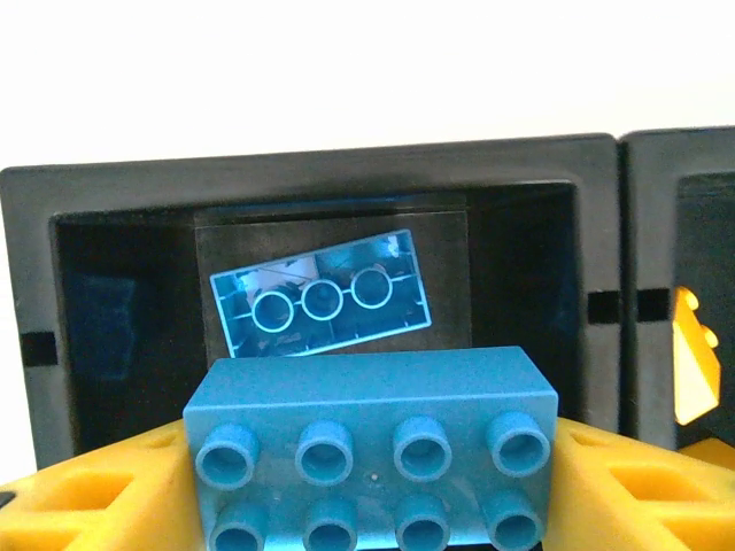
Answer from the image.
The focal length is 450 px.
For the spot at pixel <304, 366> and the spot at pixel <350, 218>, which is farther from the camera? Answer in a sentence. The spot at pixel <350, 218> is the more distant one.
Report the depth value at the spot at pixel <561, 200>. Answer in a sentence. The camera is 0.095 meters from the spot at pixel <561, 200>.
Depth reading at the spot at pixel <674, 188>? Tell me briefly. Approximately 0.089 meters.
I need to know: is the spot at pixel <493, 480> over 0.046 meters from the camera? yes
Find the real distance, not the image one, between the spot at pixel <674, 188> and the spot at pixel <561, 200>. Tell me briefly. Estimated: 0.021 meters.
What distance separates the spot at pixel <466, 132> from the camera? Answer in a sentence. It's about 0.163 meters away.
